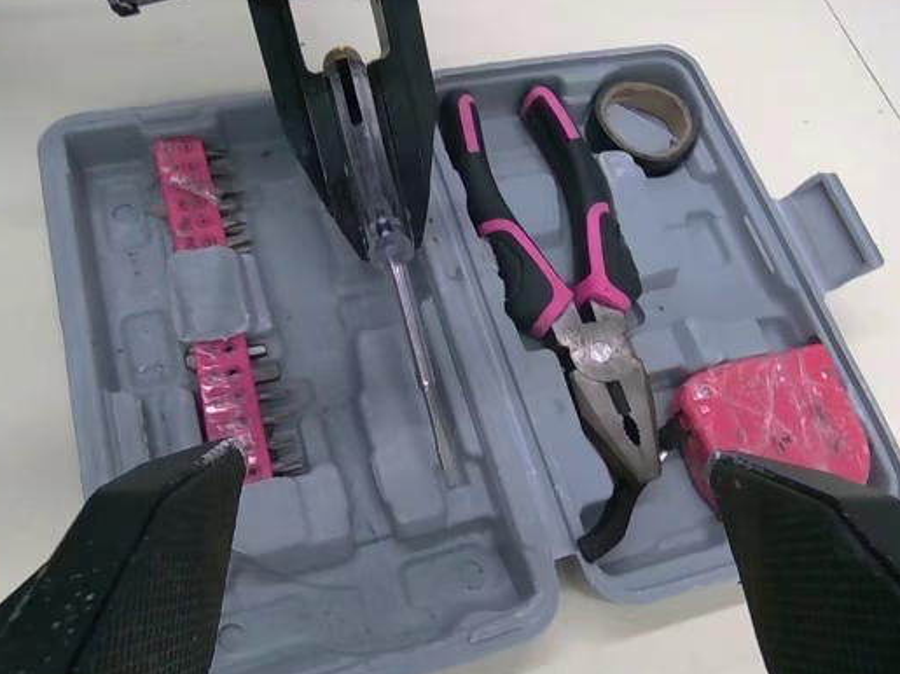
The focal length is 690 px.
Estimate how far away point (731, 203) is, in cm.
26.1
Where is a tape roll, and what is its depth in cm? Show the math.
Pixel: (647, 98)
Opposite edges: (592, 102), (691, 147)
Apparent span = √((691 − 592)² + (147 − 102)²) = 109 px
Actual span ≈ 4.2 cm
Distance from the camera = focal length × actual span ÷ apparent span = 690 × 4.2 ÷ 109 = 26.6 cm
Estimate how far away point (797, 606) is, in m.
0.079
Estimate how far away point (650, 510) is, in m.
0.217
